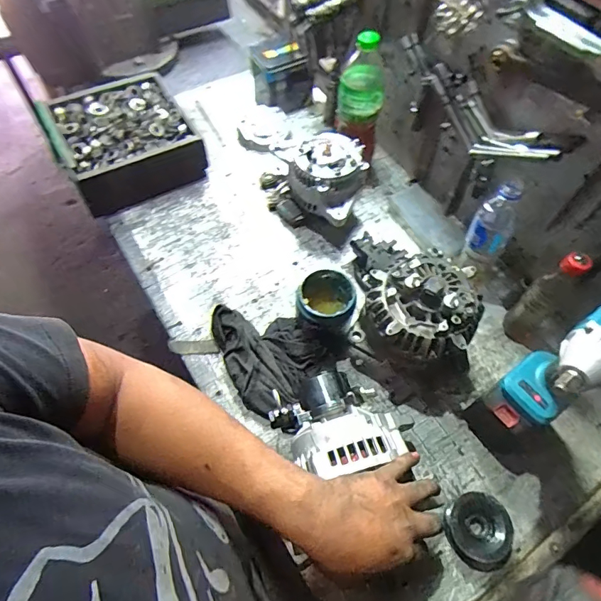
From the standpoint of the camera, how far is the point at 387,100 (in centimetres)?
87.0

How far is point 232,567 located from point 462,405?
429mm

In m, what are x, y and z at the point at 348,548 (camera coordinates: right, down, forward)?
(0.045, 0.233, 0.405)

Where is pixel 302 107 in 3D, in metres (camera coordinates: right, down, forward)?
(0.004, -0.455, 1.015)

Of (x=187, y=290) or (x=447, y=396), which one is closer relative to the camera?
(x=447, y=396)

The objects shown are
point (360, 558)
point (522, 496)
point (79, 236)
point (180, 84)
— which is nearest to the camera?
point (360, 558)

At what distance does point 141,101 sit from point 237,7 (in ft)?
1.520

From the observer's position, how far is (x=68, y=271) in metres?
1.791

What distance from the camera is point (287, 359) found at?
664mm

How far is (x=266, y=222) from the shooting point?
836 millimetres

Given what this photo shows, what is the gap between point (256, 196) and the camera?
868 millimetres

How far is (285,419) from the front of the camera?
58.5 centimetres

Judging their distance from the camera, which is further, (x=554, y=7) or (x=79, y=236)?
(x=79, y=236)

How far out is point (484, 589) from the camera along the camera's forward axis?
0.548 metres

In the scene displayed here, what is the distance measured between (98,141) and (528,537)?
0.944m

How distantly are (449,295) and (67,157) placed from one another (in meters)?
0.686

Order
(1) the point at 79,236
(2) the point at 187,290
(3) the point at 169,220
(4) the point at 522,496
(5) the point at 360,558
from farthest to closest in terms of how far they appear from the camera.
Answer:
1. (1) the point at 79,236
2. (3) the point at 169,220
3. (2) the point at 187,290
4. (4) the point at 522,496
5. (5) the point at 360,558

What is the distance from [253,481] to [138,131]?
2.279 ft

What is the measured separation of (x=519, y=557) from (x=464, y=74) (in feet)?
2.252

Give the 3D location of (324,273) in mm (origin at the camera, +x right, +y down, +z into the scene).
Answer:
(37, -42, 667)

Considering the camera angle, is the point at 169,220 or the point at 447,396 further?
the point at 169,220

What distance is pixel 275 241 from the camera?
2.657 feet

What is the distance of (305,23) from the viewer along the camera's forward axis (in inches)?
30.58
